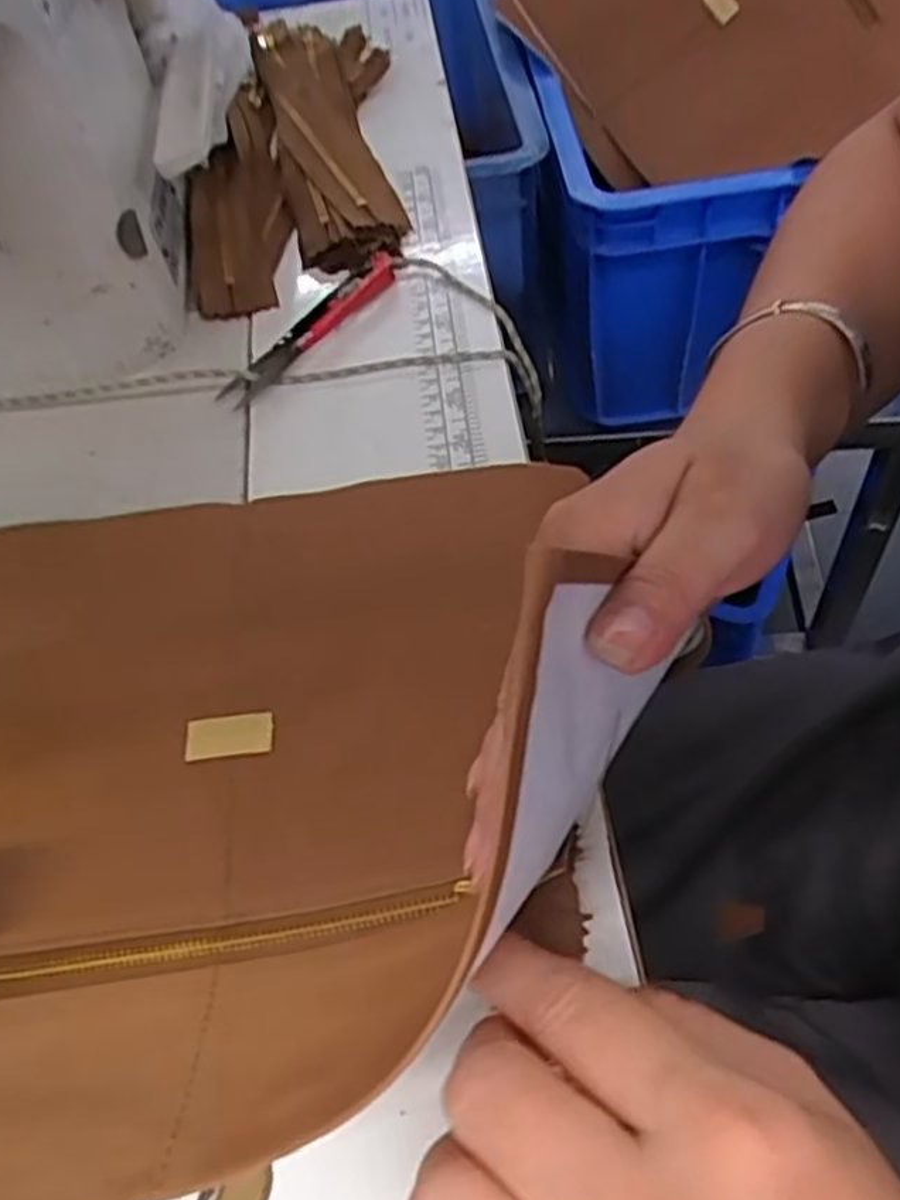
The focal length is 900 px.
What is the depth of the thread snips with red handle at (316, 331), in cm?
40.3
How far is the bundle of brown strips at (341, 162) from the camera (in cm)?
48.6
